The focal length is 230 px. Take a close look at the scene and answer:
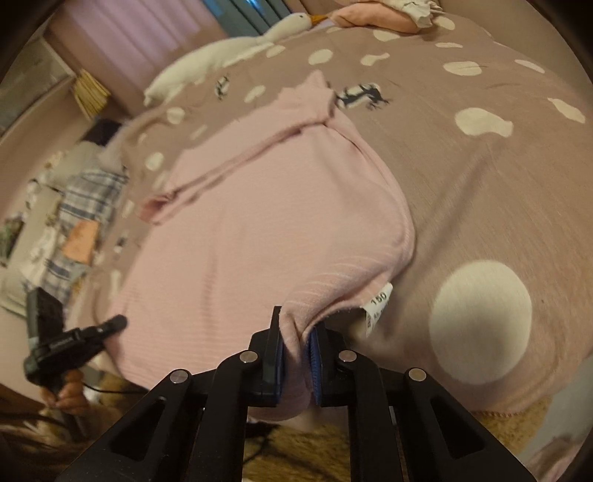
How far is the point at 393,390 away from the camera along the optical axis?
61 mm

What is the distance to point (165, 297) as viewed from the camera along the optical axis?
213mm

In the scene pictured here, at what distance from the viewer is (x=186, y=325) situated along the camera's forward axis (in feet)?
0.59

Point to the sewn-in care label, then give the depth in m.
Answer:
(378,307), 0.108 m

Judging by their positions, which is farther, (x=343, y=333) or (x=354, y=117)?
(x=354, y=117)

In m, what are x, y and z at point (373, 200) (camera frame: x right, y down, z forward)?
(0.056, -0.039, 0.155)

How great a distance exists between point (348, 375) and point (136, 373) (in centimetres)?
22.7

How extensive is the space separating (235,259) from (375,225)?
0.393 ft

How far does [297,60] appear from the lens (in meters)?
0.45

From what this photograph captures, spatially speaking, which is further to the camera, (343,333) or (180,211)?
(180,211)

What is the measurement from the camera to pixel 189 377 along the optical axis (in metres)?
0.06

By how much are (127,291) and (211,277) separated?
0.16 metres

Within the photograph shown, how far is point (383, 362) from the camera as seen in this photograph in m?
0.11

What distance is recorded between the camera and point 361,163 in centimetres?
18.7

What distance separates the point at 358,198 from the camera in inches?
6.49

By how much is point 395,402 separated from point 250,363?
0.05m

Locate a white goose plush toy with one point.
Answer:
[222,52]

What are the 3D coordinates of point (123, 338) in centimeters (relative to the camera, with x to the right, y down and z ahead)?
(-20.3, 9.9, 20.1)

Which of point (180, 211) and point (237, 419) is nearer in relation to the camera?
point (237, 419)

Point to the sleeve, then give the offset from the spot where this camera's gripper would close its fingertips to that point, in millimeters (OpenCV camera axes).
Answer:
(237,162), offset (-82, -163, 162)
